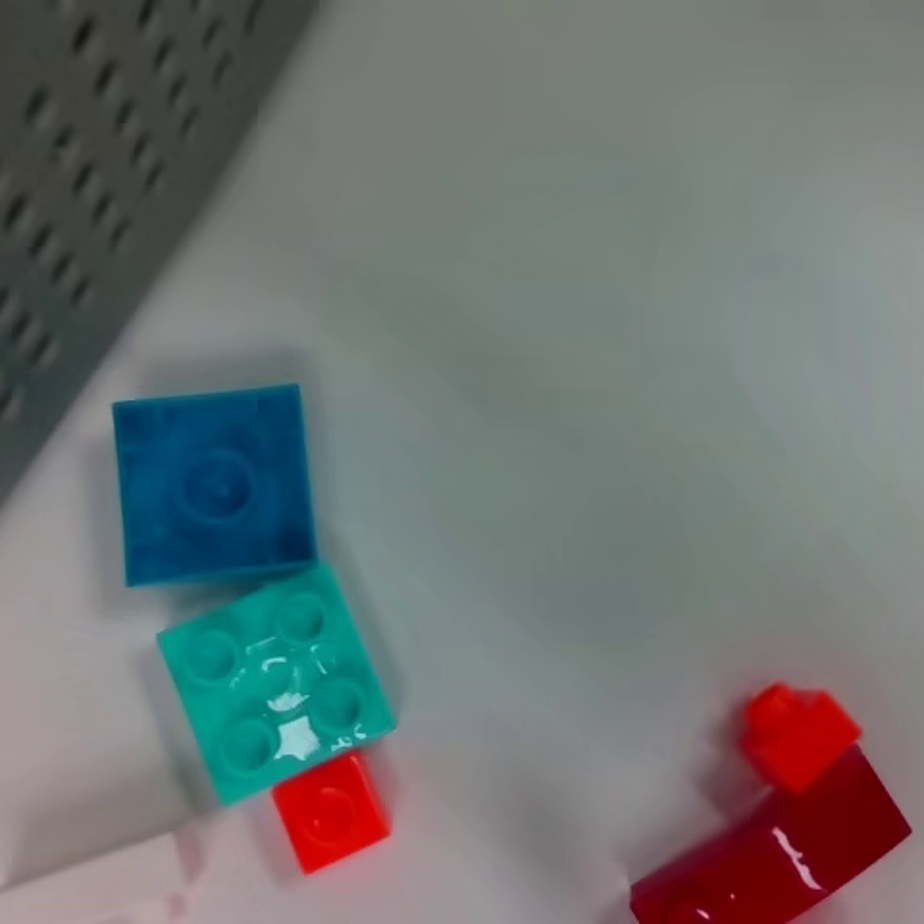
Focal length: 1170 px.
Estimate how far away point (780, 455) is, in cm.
22.0
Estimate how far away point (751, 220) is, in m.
0.227
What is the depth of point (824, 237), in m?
0.227
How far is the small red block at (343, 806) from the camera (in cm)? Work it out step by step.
Actual span: about 1.6 cm
Opposite edges: (287, 831), (375, 792)
Span in the image = sqrt((375 - 287)^2 + (831 - 792)^2) = 96 px
Distance from the camera = focal length * actual span / span in the image = 1170 * 1.6 / 96 = 19.5 cm
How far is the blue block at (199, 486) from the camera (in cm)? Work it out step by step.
Actual span: about 3.1 cm
Opposite edges: (121, 495), (307, 476)
Span in the image = sqrt((307 - 121)^2 + (495 - 476)^2) = 187 px
Distance from the camera = focal length * actual span / span in the image = 1170 * 3.1 / 187 = 19.4 cm
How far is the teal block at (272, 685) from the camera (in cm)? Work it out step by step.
Actual span: about 3.1 cm
Opposite edges: (189, 721), (363, 646)
Span in the image = sqrt((363 - 189)^2 + (721 - 646)^2) = 189 px
Distance from the camera = focal length * actual span / span in the image = 1170 * 3.1 / 189 = 19.2 cm
